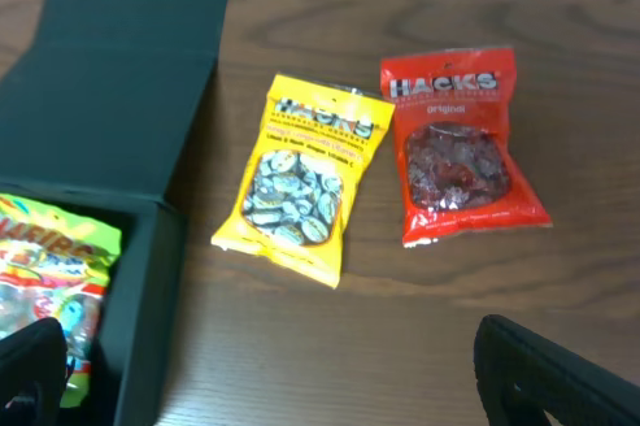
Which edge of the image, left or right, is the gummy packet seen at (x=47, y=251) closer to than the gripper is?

Left.

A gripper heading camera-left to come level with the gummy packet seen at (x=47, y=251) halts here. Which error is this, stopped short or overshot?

Stopped short.

